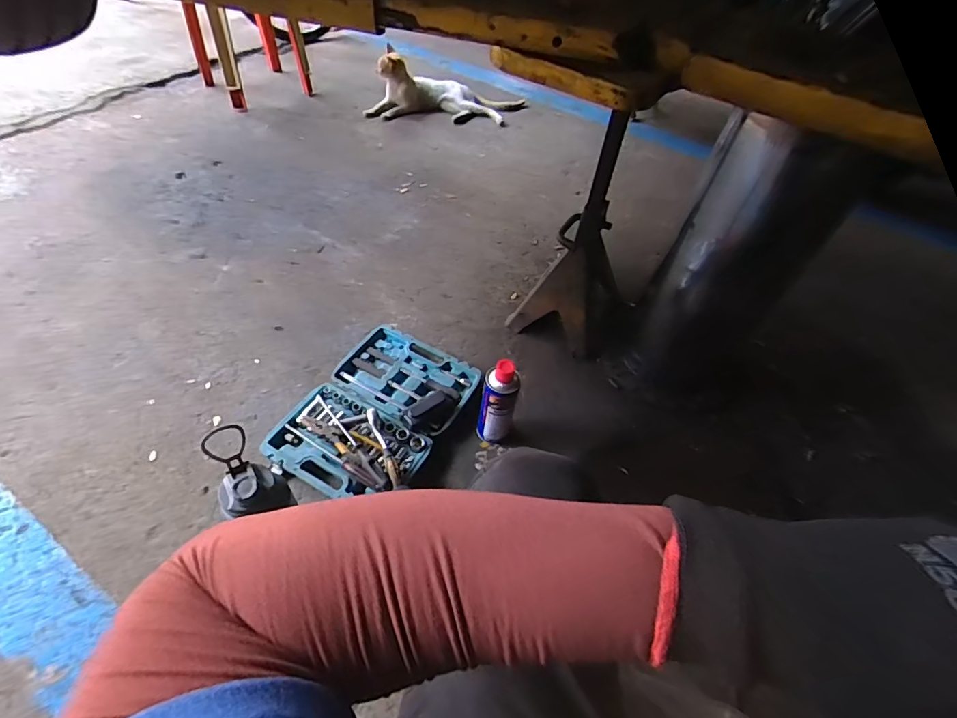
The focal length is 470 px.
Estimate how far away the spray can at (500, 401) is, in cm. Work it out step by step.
Edges: (505, 358), (492, 444)
Physical size ≈ 15.9 cm
Size in the image = √((505 − 492)² + (444 − 358)²) = 87 px
Depth = focal length × physical size ÷ size in the image = 470 × 15.9 ÷ 87 = 85.9 cm
